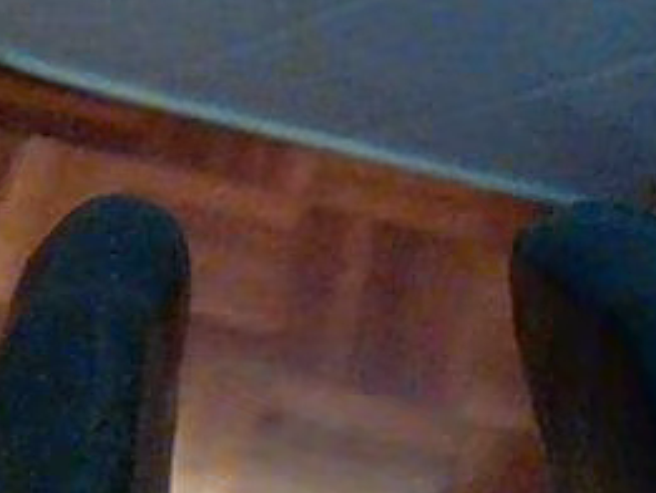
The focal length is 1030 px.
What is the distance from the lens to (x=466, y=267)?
26.41 inches

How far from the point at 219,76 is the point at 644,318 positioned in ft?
1.941

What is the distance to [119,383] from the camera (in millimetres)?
67

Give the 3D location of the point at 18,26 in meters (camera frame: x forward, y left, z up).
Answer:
(0.644, 0.201, 0.143)

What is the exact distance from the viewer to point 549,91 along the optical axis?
23.62 inches

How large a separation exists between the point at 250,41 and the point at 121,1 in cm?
8.1

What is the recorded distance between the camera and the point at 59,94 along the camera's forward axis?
68.3 centimetres

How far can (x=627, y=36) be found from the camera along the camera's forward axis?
1.796 ft

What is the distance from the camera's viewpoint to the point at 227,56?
62.9 cm

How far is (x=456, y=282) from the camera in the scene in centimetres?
66.6

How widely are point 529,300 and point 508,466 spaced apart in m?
0.545

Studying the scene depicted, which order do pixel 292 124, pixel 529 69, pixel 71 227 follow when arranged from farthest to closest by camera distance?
1. pixel 292 124
2. pixel 529 69
3. pixel 71 227

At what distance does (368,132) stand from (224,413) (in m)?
0.204

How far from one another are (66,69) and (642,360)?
0.644m

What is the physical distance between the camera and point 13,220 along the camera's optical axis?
642 mm

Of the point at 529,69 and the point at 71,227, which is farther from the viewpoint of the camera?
the point at 529,69

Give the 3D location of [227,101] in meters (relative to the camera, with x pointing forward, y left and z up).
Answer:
(0.670, 0.067, 0.096)

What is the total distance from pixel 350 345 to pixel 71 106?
0.248m

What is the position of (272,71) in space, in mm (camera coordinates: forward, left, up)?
(634, 35, 110)

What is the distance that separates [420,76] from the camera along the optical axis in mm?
612

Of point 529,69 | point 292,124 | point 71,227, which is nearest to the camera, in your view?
point 71,227
